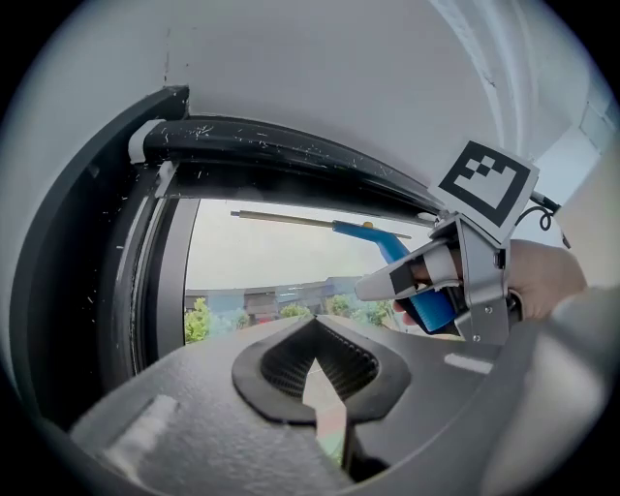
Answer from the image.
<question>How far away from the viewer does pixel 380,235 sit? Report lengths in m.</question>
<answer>0.166 metres</answer>
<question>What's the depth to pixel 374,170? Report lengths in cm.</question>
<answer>15.3 centimetres</answer>
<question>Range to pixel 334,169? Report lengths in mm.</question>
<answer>133 millimetres</answer>
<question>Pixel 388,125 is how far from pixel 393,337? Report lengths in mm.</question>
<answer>337 millimetres</answer>
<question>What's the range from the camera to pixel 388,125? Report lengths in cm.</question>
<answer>21.8 centimetres</answer>
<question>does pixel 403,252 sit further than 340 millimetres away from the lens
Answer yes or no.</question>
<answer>no</answer>
